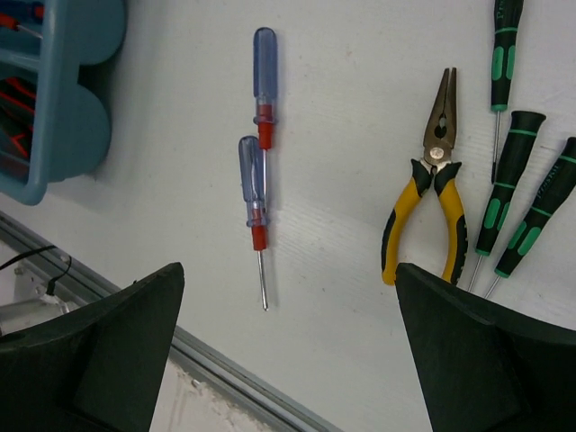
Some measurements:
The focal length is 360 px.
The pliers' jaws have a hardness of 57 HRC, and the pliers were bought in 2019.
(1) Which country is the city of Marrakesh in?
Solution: Morocco
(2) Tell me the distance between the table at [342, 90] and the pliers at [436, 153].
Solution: about 9.2 cm
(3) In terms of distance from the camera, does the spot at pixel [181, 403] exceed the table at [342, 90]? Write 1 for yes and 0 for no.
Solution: 1
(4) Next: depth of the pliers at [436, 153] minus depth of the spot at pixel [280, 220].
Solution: about -7.2 cm
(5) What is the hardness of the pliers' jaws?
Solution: 57 HRC
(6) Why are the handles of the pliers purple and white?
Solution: The handles of the pliers are actually yellow and black.
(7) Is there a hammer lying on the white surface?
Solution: No, there is no hammer on the white surface.
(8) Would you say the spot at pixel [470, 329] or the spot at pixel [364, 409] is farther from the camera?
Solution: the spot at pixel [364, 409]
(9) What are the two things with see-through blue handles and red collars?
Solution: Screwdrivers
